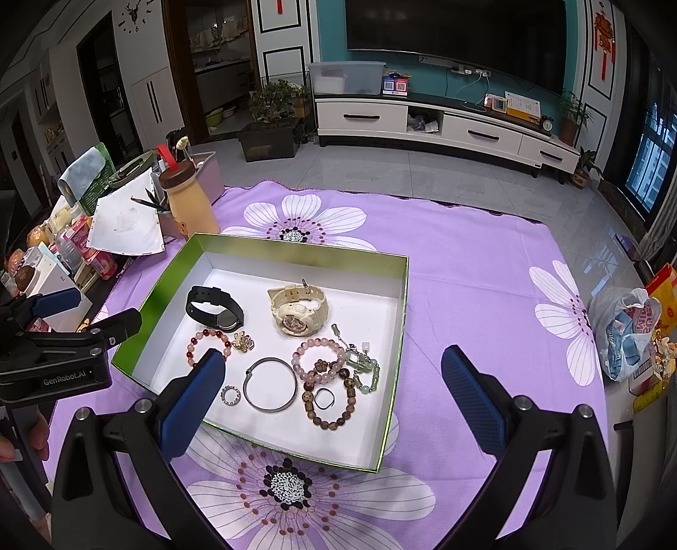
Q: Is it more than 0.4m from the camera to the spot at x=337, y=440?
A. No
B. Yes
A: A
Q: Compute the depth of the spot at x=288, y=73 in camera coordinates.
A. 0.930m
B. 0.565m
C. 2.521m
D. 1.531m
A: D
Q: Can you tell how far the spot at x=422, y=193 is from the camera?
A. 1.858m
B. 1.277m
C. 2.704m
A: B
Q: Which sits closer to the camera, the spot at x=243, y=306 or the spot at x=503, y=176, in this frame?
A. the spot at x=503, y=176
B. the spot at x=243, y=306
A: B
